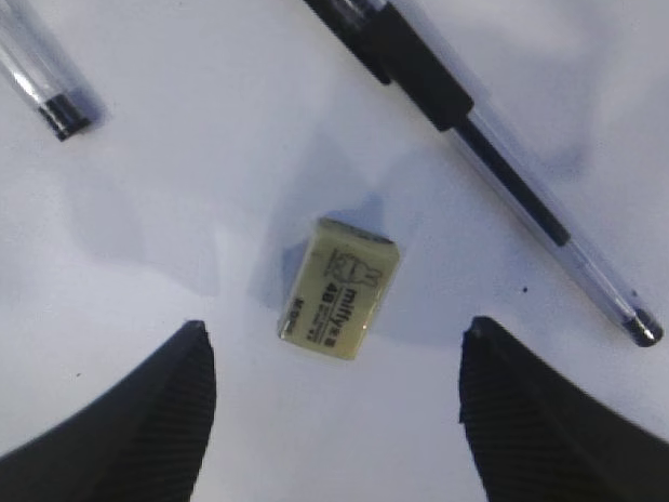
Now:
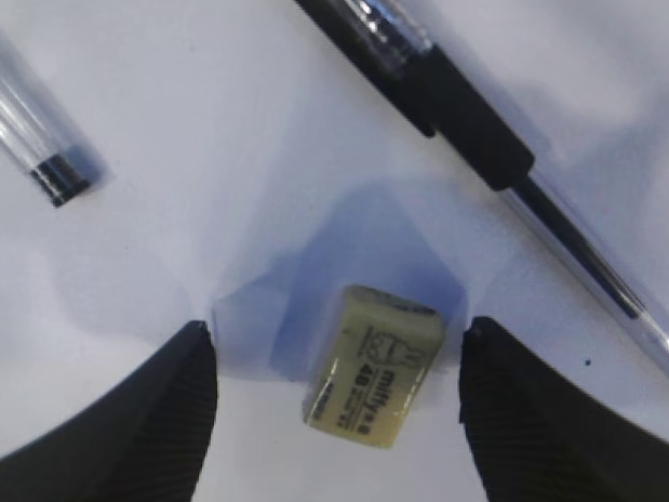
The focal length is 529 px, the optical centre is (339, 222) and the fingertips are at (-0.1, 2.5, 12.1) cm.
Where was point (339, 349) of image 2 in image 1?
[308, 270]
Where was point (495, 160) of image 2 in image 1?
[439, 102]
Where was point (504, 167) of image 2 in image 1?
[447, 110]
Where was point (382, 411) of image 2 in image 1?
[345, 326]
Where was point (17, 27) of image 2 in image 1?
out of view
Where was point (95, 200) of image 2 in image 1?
[96, 138]
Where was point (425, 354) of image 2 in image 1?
[382, 274]
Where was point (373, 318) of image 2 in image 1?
[337, 242]
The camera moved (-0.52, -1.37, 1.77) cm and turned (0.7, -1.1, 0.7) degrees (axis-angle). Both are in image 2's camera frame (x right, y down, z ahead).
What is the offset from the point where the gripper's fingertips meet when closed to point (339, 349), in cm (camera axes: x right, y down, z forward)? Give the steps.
Match in image 1: (308, 270)
Lens distortion: small
Without the rotation = (308, 270) rotated by (-0.7, 1.1, -0.7) degrees = (319, 277)
Disparity in y = 277 - 349 = -72 px
Pixels from centre = 277 - 222 = 55 px
Depth = (focal length * move down - pixels from centre * move ahead) / disparity = (529 * (-1.37) - 55 * 1.77) / (-72) = (-724.73 - 97.35) / (-72) = -822.08 / (-72) = 11.4 cm
Right of the camera = (x - centre x) * depth / focal length = (339 - 339) * 11.4 / 529 = 0.0 cm
Down from the camera = (y - centre y) * depth / focal length = (349 - 222) * 11.4 / 529 = 2.7 cm
From the fingertips = (right, down, depth) - fingertips = (0.0, 2.7, 11.4) - (-0.1, 2.5, 12.1) = (0.1, 0.2, -0.7) cm
Between the fingers? yes
